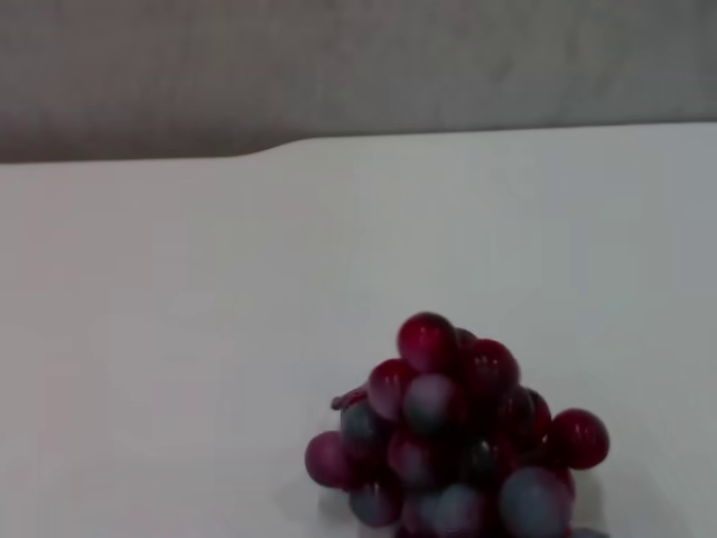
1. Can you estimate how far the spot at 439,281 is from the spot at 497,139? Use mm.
161mm
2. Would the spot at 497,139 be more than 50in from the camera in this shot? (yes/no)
No
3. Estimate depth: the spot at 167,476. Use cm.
27.5cm
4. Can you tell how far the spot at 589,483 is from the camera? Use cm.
26.3cm
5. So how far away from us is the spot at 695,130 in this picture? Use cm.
47.8cm
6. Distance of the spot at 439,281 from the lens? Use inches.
14.4in
